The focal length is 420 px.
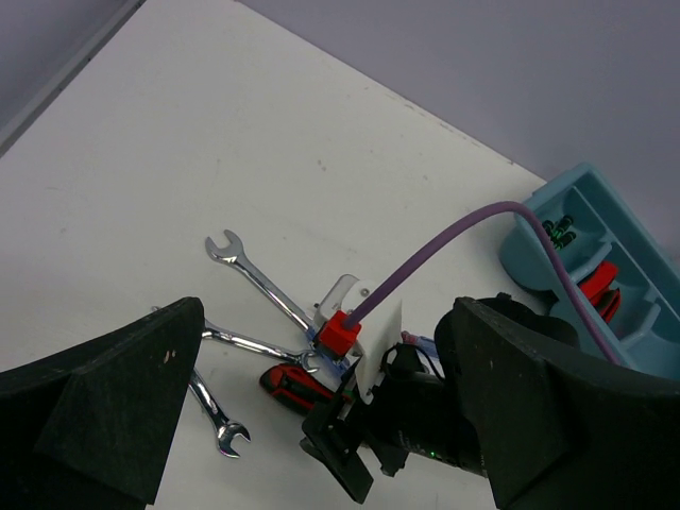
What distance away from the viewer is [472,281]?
1.957 feet

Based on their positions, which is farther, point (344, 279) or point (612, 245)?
point (612, 245)

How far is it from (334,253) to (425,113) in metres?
0.366

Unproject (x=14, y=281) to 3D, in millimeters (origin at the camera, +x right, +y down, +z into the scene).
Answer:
(-283, 17, 352)

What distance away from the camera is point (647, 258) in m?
0.712

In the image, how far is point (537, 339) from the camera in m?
0.100

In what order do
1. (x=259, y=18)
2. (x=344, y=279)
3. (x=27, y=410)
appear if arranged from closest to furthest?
(x=27, y=410), (x=344, y=279), (x=259, y=18)

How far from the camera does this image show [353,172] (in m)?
0.587

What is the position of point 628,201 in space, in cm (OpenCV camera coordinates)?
(56.8, -11.8, 81.7)

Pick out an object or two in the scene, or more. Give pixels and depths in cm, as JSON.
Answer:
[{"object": "wrench", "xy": [255, 276], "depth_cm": 45.0}]

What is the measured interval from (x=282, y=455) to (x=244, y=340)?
0.113 meters

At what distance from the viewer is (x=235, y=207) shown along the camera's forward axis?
0.478 metres

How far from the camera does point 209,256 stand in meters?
0.439

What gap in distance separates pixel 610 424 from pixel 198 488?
0.366 m

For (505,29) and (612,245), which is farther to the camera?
(612,245)

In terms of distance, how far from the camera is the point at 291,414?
0.405 metres

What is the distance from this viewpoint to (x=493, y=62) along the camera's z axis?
645mm

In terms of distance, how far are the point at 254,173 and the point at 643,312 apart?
25.32 inches
